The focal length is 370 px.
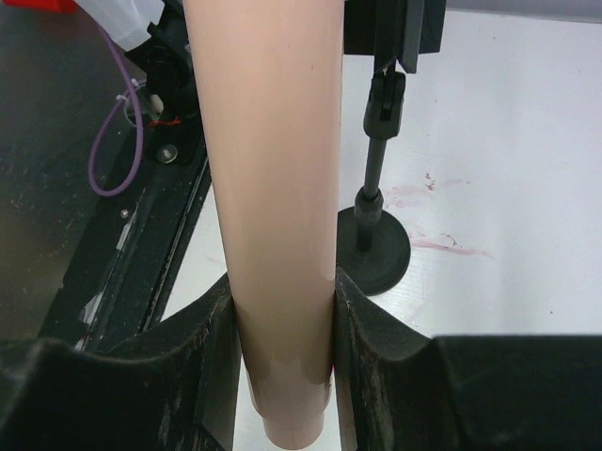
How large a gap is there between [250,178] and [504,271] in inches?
16.40

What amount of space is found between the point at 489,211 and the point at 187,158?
0.401m

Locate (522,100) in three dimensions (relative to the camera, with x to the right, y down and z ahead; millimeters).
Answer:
(298, -174, 497)

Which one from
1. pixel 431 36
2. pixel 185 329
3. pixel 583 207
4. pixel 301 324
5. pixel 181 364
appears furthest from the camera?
pixel 583 207

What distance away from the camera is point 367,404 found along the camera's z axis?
0.210 feet

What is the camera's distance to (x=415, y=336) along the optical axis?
7.9cm

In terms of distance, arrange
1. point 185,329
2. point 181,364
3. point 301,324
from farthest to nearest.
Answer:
point 301,324 → point 185,329 → point 181,364

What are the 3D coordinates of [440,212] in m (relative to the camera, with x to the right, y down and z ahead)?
(0.168, -0.018, 0.450)

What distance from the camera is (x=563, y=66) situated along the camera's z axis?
51.0 cm

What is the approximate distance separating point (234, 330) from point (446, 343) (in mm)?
87

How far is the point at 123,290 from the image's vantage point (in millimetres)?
455

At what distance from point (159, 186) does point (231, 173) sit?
461mm

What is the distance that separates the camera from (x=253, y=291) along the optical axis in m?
0.101

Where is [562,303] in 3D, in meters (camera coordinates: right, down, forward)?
(0.283, 0.082, 0.398)

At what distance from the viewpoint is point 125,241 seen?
479 mm

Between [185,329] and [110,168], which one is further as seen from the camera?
[110,168]

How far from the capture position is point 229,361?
0.349 ft

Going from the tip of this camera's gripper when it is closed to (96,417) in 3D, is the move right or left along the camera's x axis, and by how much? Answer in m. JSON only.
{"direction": "left", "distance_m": 0.019}

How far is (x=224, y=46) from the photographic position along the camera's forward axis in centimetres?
6.9

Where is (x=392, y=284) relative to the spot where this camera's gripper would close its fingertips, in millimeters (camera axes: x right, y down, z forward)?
(107, 44, 268)

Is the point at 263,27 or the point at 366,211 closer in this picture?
the point at 263,27

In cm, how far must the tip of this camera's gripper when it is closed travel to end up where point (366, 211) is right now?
18.1

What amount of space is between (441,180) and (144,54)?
386 millimetres

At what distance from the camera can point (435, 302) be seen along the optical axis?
41.3 centimetres

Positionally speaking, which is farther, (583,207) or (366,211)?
(583,207)

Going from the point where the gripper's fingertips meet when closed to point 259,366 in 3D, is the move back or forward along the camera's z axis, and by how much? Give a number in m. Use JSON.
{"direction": "back", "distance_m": 0.030}

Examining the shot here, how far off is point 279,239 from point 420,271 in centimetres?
36.9
